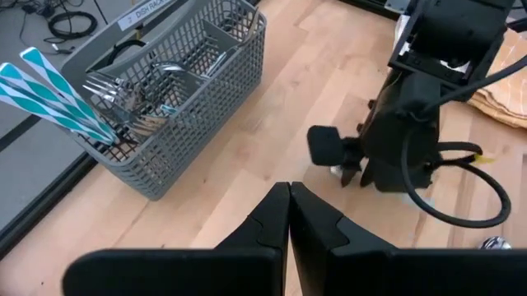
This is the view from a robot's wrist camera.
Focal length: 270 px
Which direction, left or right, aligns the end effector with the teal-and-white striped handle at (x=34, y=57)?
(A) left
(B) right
A
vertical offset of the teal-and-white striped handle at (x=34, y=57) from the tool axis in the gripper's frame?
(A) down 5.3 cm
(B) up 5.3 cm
B
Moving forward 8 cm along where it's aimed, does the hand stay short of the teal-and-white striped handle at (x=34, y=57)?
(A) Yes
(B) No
A
